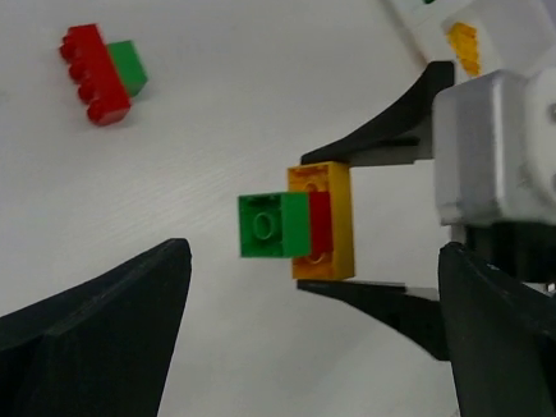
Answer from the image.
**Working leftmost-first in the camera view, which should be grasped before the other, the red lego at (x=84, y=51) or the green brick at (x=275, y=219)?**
the red lego

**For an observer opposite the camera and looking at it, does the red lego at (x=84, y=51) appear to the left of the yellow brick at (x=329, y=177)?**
no

